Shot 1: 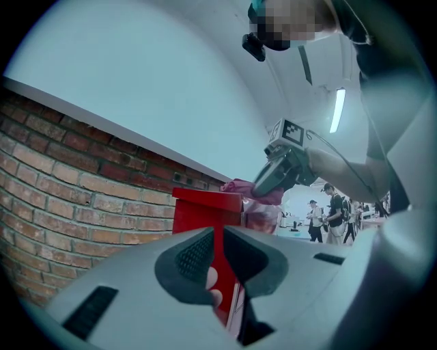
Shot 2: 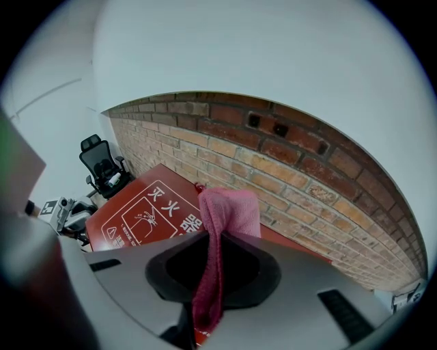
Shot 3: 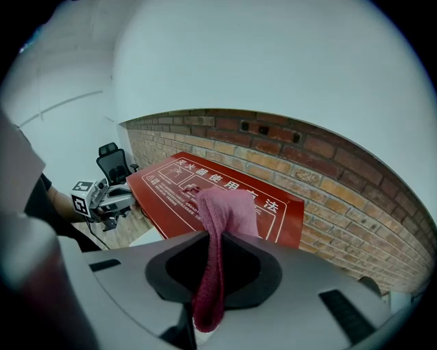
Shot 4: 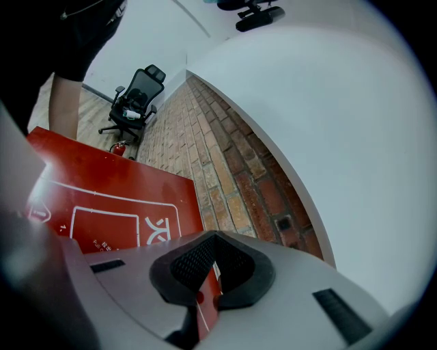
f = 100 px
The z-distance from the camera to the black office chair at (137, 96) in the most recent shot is 1.067 m.
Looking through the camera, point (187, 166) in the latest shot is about 0.533 m away.
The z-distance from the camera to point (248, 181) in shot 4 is 0.335 m.
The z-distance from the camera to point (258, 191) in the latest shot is 0.306 m.
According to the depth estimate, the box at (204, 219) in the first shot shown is 0.165 m from the camera.
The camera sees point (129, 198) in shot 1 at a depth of 0.319 m.
